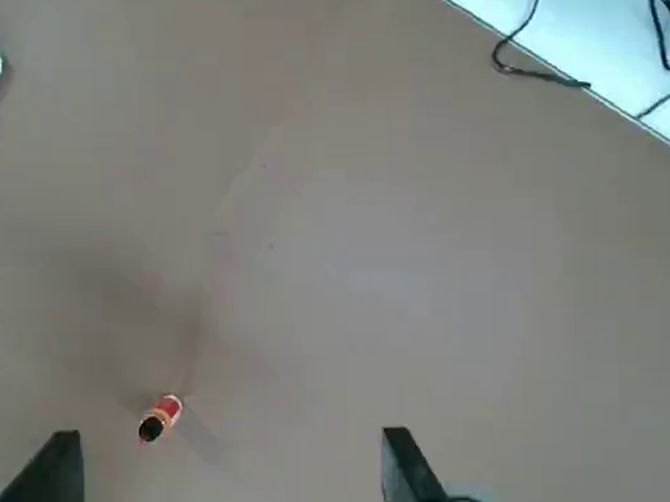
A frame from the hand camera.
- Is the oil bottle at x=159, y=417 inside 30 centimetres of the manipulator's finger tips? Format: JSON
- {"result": false}
